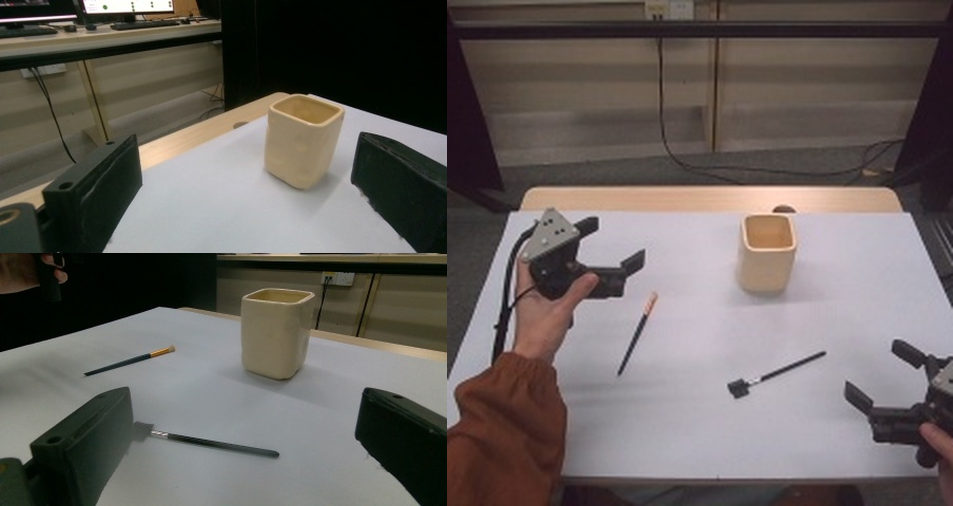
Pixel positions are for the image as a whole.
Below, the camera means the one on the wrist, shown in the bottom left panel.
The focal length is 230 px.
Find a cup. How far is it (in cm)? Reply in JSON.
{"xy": [274, 332], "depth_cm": 29.2}
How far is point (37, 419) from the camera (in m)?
0.280
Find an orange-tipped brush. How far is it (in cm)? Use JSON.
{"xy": [129, 360], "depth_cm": 39.9}
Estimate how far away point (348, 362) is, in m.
0.371
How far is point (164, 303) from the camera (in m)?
1.280
